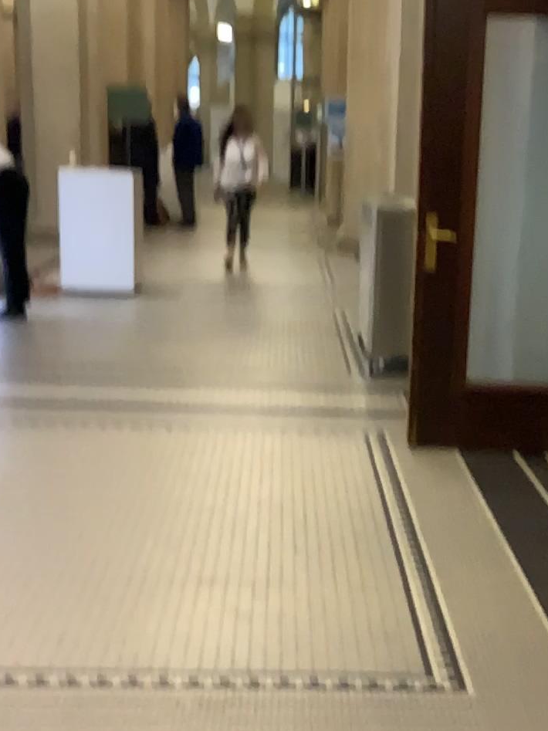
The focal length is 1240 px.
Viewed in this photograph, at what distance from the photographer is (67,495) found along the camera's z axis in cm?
450

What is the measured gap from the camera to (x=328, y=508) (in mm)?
4387

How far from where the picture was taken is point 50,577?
3925 millimetres

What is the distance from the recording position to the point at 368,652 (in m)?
3.39

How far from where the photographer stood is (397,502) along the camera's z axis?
4.45m

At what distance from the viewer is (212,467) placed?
4.74 m

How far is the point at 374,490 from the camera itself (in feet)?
14.9
